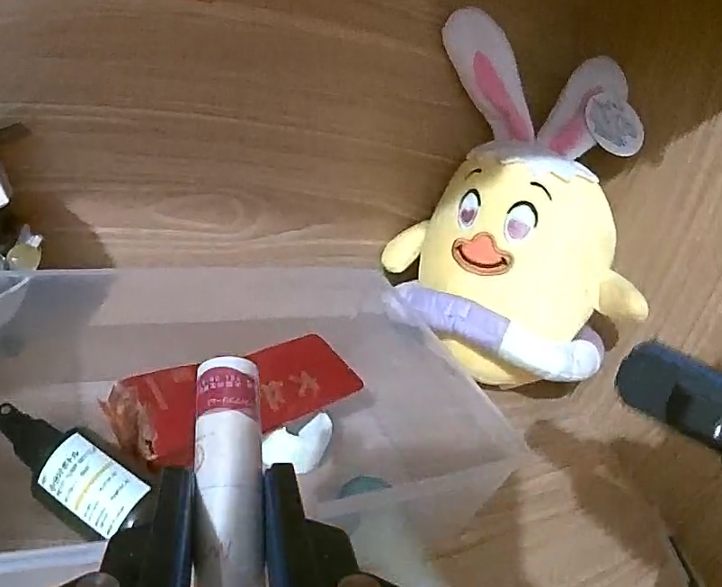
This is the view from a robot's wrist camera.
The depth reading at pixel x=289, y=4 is 327 mm.
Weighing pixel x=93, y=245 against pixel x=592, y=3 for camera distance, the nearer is pixel x=93, y=245.
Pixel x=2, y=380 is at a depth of 253 mm.
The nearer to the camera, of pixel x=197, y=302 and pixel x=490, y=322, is pixel x=197, y=302.
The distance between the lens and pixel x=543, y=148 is 387 mm.
